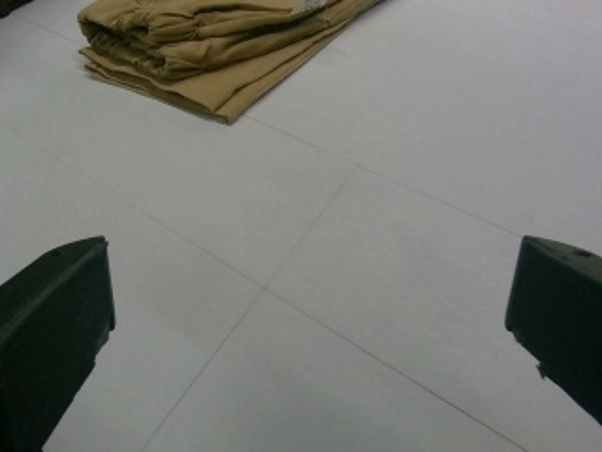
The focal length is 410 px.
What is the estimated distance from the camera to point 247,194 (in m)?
0.229

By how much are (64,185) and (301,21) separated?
19.6 centimetres

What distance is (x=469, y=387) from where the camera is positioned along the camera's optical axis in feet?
0.567

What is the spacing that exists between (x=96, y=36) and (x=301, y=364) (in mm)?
269

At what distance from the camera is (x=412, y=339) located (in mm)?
183

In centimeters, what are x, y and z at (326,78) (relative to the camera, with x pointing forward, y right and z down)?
(28.3, 1.7, -10.2)

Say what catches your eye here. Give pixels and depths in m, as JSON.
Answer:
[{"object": "folded tan garment", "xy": [213, 46], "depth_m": 0.271}]

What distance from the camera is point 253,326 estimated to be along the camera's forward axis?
0.187 meters

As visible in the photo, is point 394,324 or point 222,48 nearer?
point 394,324

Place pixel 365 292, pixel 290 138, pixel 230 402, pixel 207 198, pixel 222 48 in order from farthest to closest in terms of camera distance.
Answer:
pixel 222 48
pixel 290 138
pixel 207 198
pixel 365 292
pixel 230 402

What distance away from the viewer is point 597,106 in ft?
0.870

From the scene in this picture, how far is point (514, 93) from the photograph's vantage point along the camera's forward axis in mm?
273

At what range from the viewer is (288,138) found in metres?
0.252

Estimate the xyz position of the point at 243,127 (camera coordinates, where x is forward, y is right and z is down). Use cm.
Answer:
(25.8, -3.7, -6.3)

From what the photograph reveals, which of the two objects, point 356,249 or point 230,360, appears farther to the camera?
point 356,249

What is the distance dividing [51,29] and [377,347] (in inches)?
14.17

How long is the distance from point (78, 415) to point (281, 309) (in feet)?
0.320

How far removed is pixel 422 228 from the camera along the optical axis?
0.215m
